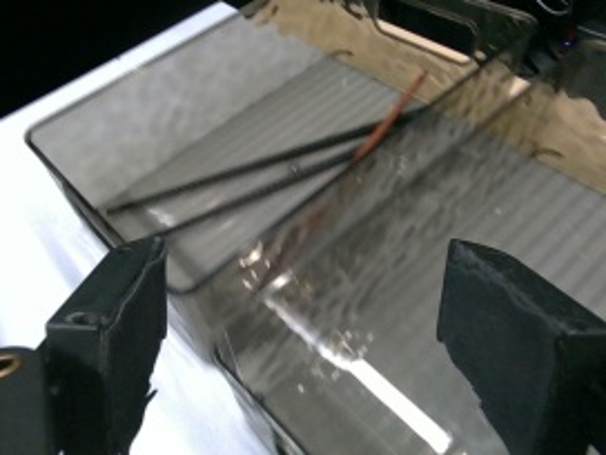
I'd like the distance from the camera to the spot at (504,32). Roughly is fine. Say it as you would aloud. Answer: thirty-one centimetres
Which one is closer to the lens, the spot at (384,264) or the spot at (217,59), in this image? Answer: the spot at (384,264)
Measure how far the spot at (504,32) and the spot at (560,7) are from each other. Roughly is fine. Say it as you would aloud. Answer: one hundred thirty-one centimetres
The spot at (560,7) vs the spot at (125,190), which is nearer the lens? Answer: the spot at (125,190)
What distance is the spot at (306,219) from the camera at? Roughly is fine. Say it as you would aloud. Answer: twenty-two centimetres
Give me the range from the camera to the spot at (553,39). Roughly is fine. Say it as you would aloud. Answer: one hundred forty-eight centimetres
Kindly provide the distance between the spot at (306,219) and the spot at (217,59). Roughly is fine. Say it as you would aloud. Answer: seventeen centimetres
